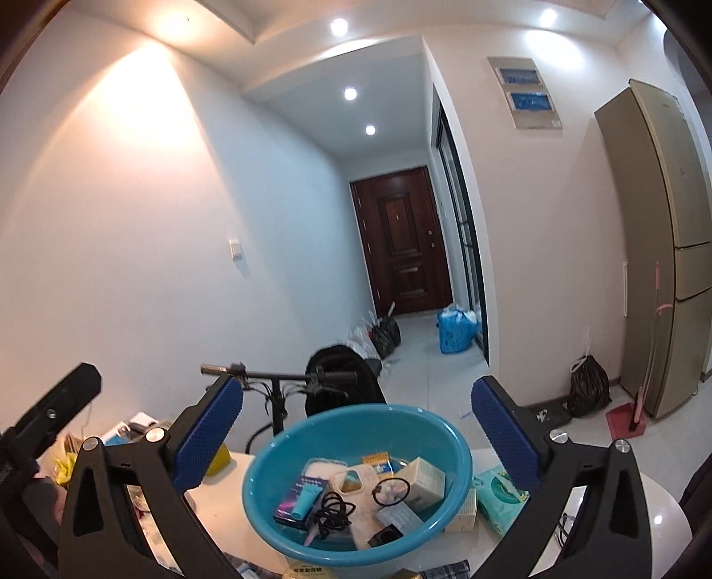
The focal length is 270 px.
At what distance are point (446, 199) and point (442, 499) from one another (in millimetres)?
3154

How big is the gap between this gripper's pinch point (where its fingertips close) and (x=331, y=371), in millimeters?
1049

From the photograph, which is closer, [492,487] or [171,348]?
[492,487]

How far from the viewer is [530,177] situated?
1.11 m

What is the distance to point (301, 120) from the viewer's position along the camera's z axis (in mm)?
2181

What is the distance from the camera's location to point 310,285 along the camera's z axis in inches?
84.59

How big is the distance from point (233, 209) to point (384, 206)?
2.93 meters

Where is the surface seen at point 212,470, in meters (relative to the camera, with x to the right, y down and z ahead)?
(-0.313, 0.380, 0.453)

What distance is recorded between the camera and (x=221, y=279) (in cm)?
120.6

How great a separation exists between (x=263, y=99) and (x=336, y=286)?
1859 mm

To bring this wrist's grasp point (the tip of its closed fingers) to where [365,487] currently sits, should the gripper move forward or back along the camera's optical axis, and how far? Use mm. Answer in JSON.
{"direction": "forward", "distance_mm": 206}

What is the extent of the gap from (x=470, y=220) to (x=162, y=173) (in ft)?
7.19

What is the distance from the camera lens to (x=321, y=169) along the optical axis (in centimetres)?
283.3

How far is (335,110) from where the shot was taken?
2.11 metres

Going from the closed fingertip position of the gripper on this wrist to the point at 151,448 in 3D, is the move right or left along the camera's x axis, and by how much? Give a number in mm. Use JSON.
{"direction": "left", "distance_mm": 62}

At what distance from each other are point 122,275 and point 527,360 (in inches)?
75.88

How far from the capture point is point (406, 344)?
3075mm

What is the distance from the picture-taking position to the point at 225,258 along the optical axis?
4.089 feet

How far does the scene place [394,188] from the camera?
3809 mm

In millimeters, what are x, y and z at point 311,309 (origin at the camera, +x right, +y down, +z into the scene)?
(-333, 93, 2118)

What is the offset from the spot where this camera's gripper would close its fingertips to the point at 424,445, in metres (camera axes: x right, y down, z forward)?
(0.121, 0.221, 0.289)

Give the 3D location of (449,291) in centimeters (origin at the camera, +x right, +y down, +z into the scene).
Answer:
(142.1, -9.4, 392.9)

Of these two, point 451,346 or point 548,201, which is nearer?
point 548,201

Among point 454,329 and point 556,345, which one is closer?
point 556,345

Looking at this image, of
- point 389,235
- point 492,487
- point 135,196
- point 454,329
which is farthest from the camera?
point 389,235

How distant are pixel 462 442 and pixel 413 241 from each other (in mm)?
3793

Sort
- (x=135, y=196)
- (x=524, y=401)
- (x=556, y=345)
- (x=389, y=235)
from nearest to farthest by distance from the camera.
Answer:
(x=135, y=196), (x=556, y=345), (x=524, y=401), (x=389, y=235)
